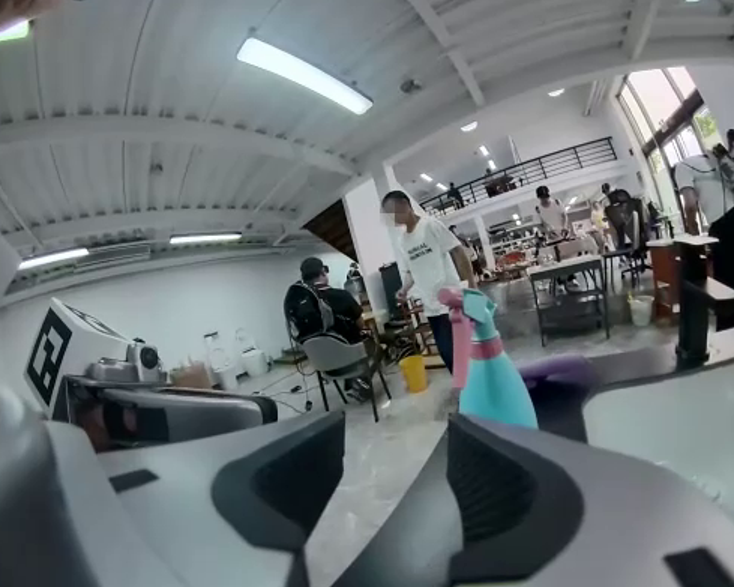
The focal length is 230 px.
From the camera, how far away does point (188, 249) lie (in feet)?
12.596

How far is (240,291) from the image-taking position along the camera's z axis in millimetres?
4486

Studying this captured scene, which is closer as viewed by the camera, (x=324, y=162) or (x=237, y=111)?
(x=237, y=111)

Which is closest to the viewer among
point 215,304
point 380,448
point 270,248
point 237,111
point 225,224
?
point 380,448

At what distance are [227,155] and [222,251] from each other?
8.521ft

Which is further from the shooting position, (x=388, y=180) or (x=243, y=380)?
(x=243, y=380)

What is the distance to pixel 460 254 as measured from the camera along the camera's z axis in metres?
1.332

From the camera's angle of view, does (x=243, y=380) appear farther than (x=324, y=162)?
Yes

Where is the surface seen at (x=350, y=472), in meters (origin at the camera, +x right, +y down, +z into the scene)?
(-0.118, 1.049, 1.126)

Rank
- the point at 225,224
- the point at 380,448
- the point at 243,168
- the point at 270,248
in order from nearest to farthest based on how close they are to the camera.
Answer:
the point at 380,448
the point at 243,168
the point at 225,224
the point at 270,248

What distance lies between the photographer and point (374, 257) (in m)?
3.757

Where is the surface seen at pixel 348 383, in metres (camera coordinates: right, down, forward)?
(-0.168, 0.795, 1.924)

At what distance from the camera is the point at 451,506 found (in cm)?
15.4

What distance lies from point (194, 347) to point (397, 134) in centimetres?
484.9

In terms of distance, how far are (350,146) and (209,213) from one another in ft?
7.541

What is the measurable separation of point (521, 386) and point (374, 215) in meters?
3.967

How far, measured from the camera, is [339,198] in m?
3.783

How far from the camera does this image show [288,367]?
4.178m

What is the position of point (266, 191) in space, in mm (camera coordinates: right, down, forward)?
(-1539, -1544, 3193)

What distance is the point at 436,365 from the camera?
223.9 cm

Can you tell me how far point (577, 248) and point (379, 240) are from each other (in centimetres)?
289.9

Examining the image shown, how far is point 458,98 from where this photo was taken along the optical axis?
2009 mm

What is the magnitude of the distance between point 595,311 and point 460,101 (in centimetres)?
270.8
